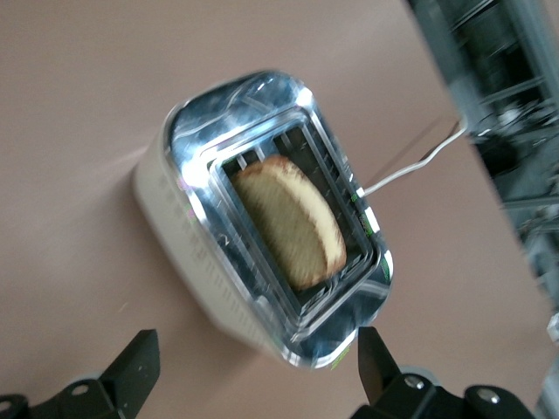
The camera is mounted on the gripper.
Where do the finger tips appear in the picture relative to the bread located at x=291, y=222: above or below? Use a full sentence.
The finger tips appear below the bread located at x=291, y=222 in the picture.
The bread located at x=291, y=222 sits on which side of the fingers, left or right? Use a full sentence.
Relative to the end effector, the bread located at x=291, y=222 falls on the right.
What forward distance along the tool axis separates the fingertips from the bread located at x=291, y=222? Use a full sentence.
The fingertips would draw level with the bread located at x=291, y=222 after a forward move of 10.2 centimeters.
